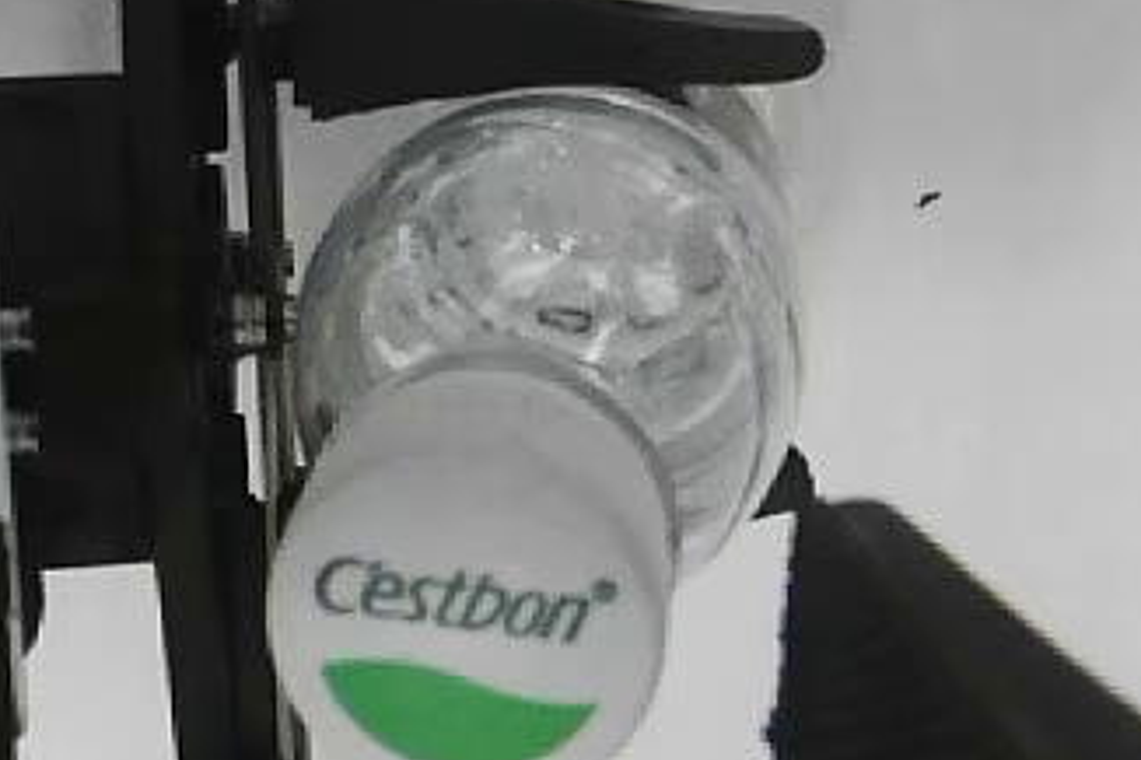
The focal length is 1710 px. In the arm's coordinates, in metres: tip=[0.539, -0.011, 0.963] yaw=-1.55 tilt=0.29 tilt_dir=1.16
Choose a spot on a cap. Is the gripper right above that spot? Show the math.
Cap: at (474, 558)
Going straight down, the gripper lands at: (439, 562)
Offset right in the picture: about 0.003 m
Offset up in the picture: about 0.000 m
Picture right, in the arm's axes = (cos(yaw), sin(yaw)) = (cos(-1.55), sin(-1.55)) = (0.021, -1.000)
Picture up, in the arm's axes = (-sin(yaw), cos(yaw)) = (1.000, 0.021)
Move = offset right * picture right + offset up * picture up = 0.003 * (0.021, -1.000) + 0.000 * (1.000, 0.021) = (0.000, -0.003) m
New position = tip + move = (0.539, -0.011) + (0.000, -0.003) = (0.539, -0.014) m
Distance to move = sqrt(0.000^2 + (-0.003)^2) = 0.003 m
Lined up (within 0.02 m)? 0.003 < 0.02, so yes
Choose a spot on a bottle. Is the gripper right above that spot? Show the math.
Bottle: at (614, 411)
Going straight down, the gripper lands at: (439, 562)
Offset right in the picture: about 0.011 m
Offset up in the picture: about 0.006 m
Picture right, in the arm's axes = (cos(yaw), sin(yaw)) = (cos(-1.55), sin(-1.55)) = (0.021, -1.000)
Picture up, in the arm's axes = (-sin(yaw), cos(yaw)) = (1.000, 0.021)
Move = offset right * picture right + offset up * picture up = 0.011 * (0.021, -1.000) + 0.006 * (1.000, 0.021) = (0.006, -0.011) m
New position = tip + move = (0.539, -0.011) + (0.006, -0.011) = (0.545, -0.022) m
Distance to move = sqrt(0.006^2 + (-0.011)^2) = 0.013 m
Lined up (within 0.02 m)? 0.013 < 0.02, so yes
